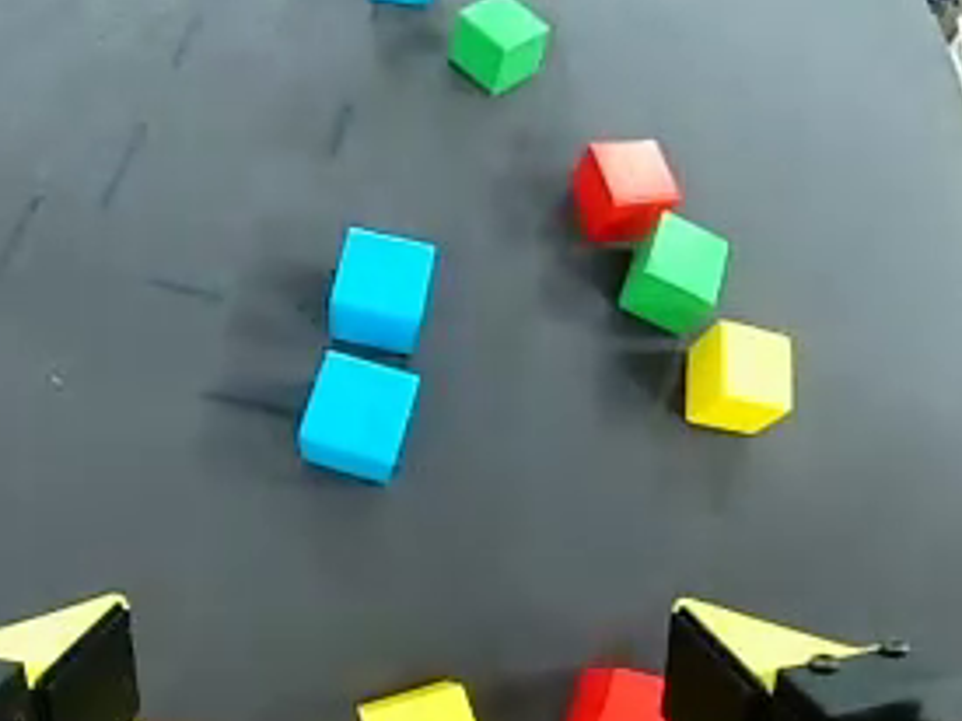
If I drag the green cube at pixel (680, 271) straight away from the blue cube at pixel (358, 397), which way does it move in the image, right or left?
Answer:
right
If the green cube at pixel (680, 271) gets towed away from the middle of the image, which side goes last, right or left?
Answer:
left
If the image is covered over from the bottom upward, is the green cube at pixel (680, 271) hidden before the blue cube at pixel (358, 397)?
Answer:
no
